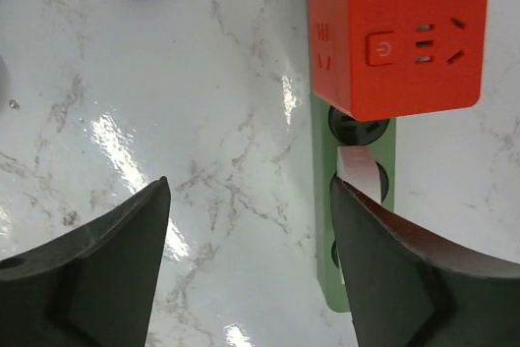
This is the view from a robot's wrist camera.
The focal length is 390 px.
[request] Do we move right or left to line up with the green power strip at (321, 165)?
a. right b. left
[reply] a
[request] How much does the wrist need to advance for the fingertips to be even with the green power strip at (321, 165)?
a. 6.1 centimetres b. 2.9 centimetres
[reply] a
